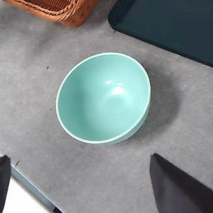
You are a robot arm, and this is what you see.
Question: Based on this photo, what's the distance between the teal bowl at <104, 98> and the point at <4, 91>?
Options: 15.5 inches | 7.4 inches | 1.7 inches | 3.5 inches
Answer: 7.4 inches

Question: Work out how far the point at <40, 187> is from the camera's viewpoint.
Options: 2.7 inches | 15.2 inches | 8.6 inches | 4.8 inches
Answer: 15.2 inches

Question: Give me the direct distance from the point at <175, 40> to the point at <108, 191>.
Options: 8.6 inches | 32.0 inches | 16.6 inches
Answer: 8.6 inches

Question: Can you tell how far the point at <134, 138> is from the camera?
Options: 14.7 inches | 69.8 inches | 32.0 inches | 6.7 inches
Answer: 14.7 inches

Question: depth of the teal bowl at <104, 98>
Options: 5.0 inches | 2.9 inches | 15.7 inches | 8.9 inches
Answer: 15.7 inches

Question: Depth of the point at <47, 152> from the viewer?
Options: 23.0 inches | 15.9 inches
Answer: 15.9 inches

